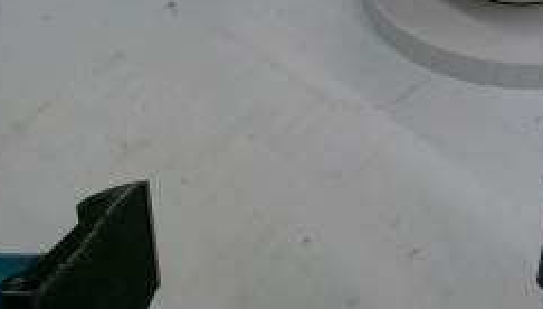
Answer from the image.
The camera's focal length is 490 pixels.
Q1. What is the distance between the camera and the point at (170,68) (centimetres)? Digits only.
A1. 28.2

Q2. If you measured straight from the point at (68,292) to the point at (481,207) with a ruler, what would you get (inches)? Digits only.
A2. 6.7

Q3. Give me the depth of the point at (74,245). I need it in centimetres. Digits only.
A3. 7.6

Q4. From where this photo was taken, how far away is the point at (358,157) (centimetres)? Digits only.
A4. 22.0

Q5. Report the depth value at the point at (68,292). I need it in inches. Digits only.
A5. 2.8

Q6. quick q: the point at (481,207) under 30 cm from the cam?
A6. yes

